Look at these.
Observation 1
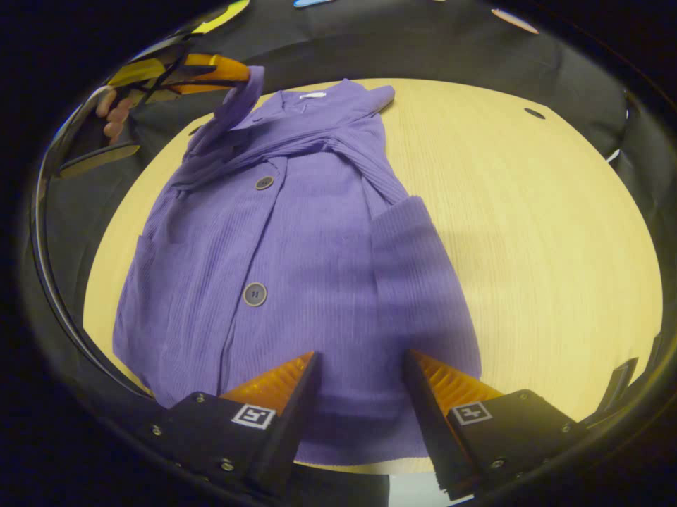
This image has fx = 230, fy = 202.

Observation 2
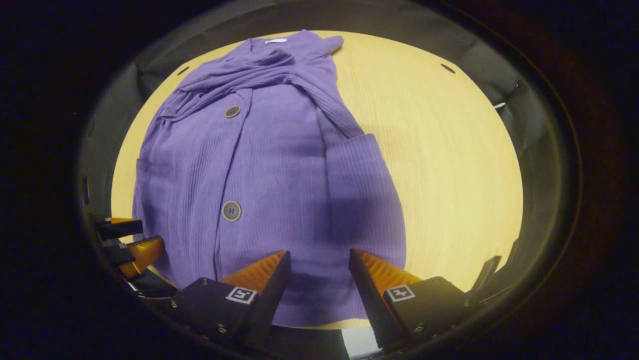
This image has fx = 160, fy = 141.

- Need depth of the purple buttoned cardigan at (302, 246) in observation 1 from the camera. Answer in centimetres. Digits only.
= 17.6
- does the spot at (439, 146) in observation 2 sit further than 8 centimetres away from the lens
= Yes.
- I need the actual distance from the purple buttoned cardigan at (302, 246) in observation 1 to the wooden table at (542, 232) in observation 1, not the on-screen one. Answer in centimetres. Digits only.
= 21.7
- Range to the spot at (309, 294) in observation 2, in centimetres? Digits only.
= 11.6
